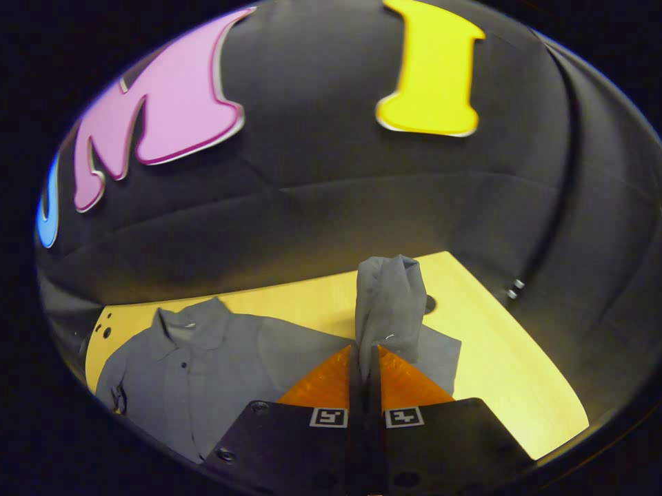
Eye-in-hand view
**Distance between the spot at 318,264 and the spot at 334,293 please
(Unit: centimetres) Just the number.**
7.5

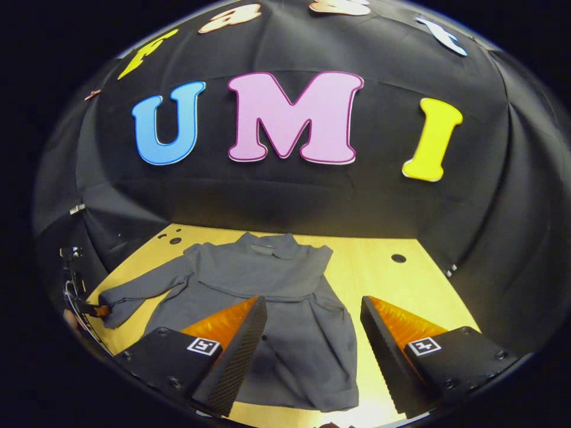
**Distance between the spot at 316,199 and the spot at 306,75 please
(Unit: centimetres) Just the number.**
44.9

